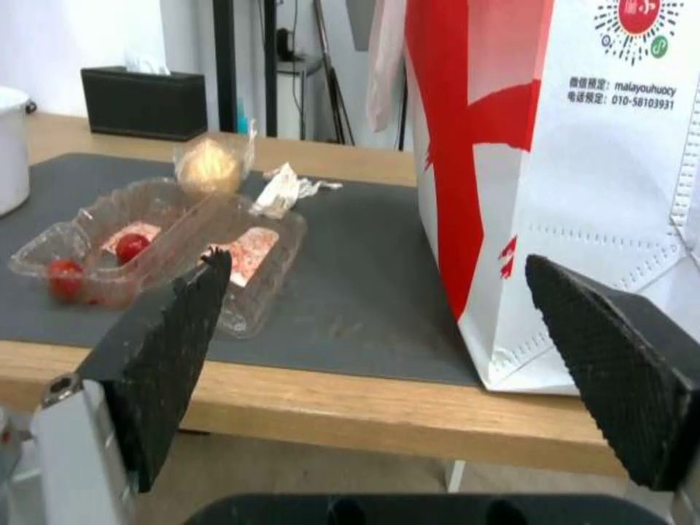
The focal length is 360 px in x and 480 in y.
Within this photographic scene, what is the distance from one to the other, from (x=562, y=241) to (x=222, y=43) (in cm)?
93.2

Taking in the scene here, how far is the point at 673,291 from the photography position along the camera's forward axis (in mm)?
244

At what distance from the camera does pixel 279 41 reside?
198.4cm

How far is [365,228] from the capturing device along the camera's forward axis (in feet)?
1.57

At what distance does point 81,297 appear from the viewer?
302mm

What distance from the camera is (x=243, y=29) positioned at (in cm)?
134.5

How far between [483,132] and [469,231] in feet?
0.18

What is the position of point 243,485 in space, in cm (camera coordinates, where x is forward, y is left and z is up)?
(104.5, 32.4, -49.9)

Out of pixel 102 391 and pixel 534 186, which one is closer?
pixel 102 391

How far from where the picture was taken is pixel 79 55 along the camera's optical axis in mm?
820

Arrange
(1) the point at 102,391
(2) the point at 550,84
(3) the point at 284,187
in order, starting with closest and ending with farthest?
1. (1) the point at 102,391
2. (2) the point at 550,84
3. (3) the point at 284,187

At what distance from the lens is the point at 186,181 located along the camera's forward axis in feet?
1.56

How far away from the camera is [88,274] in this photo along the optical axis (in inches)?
11.52

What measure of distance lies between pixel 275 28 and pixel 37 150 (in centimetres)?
99.1

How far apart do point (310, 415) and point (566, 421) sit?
0.629ft

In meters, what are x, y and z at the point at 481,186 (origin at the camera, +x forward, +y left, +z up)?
(0.257, -0.093, 0.040)

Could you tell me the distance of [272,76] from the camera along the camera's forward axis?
4.817 ft

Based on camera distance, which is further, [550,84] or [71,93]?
[71,93]

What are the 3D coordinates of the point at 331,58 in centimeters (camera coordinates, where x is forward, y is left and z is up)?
(290.0, 17.5, 123.5)

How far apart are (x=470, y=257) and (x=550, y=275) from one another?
0.562 ft

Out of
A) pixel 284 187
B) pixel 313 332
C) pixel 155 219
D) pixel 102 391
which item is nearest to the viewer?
pixel 102 391

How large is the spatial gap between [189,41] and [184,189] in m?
0.60

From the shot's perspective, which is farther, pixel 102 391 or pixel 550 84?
pixel 550 84
